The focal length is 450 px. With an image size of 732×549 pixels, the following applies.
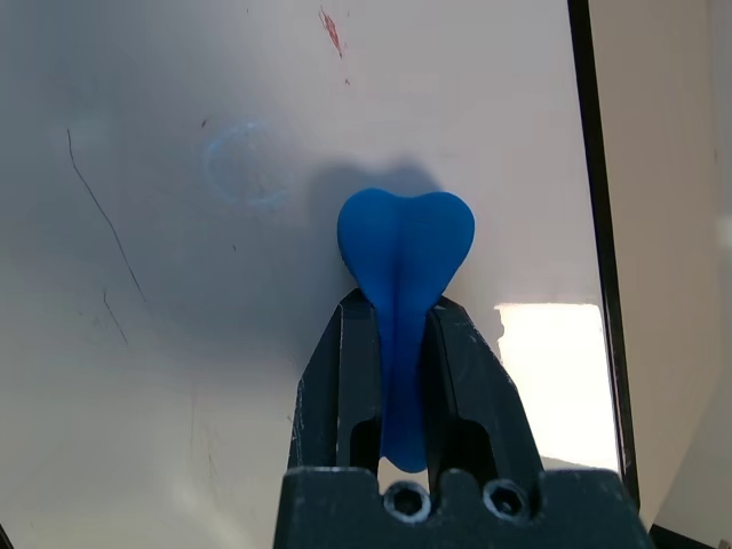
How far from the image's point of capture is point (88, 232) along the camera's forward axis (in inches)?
4.47

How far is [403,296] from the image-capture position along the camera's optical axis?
109 mm

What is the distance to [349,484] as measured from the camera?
6.2 cm

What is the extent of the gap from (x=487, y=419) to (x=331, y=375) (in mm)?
30

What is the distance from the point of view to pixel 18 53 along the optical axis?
9.9 centimetres

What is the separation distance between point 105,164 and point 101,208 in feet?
0.037

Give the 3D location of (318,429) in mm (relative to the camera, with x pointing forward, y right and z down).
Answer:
(77, -7, 26)

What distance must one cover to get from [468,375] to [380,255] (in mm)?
36

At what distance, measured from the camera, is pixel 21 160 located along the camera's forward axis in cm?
10.5

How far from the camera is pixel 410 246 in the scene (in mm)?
109

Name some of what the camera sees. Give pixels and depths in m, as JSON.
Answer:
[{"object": "blue eraser", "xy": [400, 257], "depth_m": 0.109}]

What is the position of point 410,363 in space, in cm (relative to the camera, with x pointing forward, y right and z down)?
(10.9, 1.2, 2.2)

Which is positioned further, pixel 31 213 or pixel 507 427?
pixel 31 213

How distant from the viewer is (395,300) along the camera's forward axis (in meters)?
0.109

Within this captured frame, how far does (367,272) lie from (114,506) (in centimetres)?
10.3

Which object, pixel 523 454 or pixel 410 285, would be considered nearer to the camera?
pixel 523 454

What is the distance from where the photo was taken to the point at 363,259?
0.356 feet
